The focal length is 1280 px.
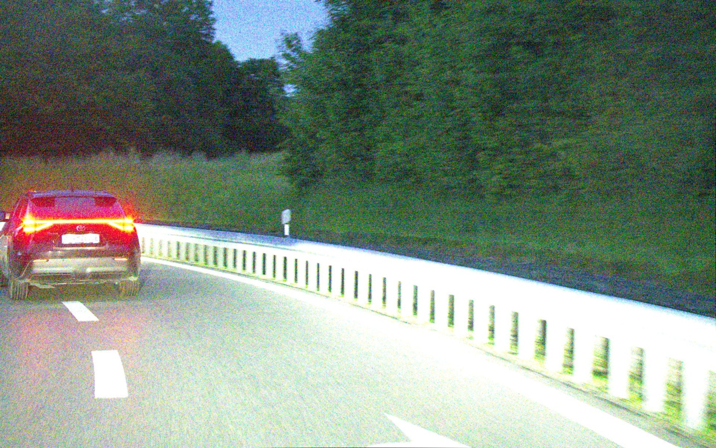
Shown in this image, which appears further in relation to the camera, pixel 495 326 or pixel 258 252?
pixel 258 252

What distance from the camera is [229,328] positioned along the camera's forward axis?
1453 cm

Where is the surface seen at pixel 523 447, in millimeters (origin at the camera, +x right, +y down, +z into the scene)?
(1026, 1380, 7808)

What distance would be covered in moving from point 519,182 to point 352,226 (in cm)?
389

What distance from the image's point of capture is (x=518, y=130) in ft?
65.2

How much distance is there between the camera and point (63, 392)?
399 inches

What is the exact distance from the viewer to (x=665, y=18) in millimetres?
15644

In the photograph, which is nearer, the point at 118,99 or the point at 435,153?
the point at 435,153

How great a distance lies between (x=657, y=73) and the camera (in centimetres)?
1676

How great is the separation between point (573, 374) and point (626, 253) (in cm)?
348

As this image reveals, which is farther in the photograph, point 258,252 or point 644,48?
point 258,252

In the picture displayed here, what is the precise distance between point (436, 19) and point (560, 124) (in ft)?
20.9

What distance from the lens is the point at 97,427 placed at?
8.63m

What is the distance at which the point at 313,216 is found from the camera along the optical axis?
2589cm

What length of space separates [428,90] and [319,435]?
16.3m

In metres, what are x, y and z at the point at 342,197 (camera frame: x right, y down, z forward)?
(-0.28, -0.45, 26.60)

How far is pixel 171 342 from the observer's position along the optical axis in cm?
1344

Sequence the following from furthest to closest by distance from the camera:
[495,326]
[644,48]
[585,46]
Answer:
[585,46]
[644,48]
[495,326]

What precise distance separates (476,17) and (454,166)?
2.74m

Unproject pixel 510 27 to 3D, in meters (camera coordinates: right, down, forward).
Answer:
(2.38, -2.93, 19.62)

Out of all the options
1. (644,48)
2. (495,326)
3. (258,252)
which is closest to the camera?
(495,326)

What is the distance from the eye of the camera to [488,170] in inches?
864

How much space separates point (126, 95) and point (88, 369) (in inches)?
1982
